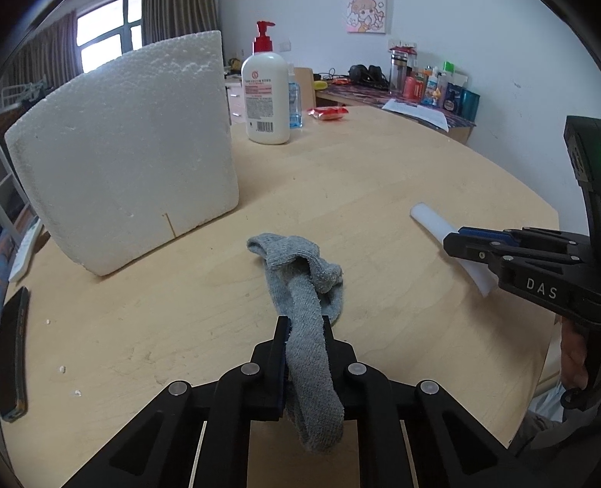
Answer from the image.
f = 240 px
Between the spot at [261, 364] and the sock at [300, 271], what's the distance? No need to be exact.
5 cm
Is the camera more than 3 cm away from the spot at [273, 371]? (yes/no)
yes
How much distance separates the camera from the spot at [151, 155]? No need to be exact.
14 cm
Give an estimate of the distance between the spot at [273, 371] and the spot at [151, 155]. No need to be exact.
16 cm
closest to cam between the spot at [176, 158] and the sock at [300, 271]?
the sock at [300, 271]
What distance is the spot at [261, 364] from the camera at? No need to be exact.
8 cm
